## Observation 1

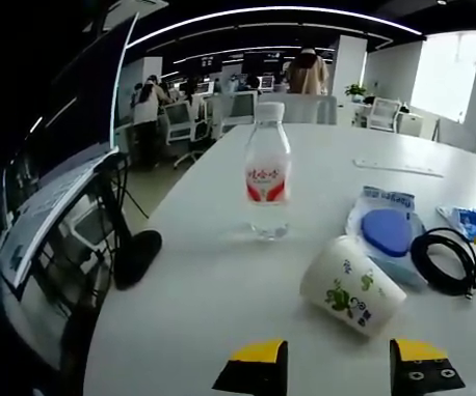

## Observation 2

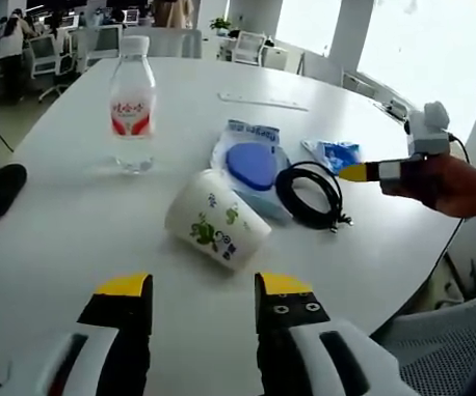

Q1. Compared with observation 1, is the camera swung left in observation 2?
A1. No

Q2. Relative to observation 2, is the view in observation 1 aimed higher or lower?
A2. Higher

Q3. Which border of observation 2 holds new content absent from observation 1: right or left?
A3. Right

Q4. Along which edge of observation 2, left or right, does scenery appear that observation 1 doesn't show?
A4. Right

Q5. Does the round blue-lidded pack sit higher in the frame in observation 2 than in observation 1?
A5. Yes

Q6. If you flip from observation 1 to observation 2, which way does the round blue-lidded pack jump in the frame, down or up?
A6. Up

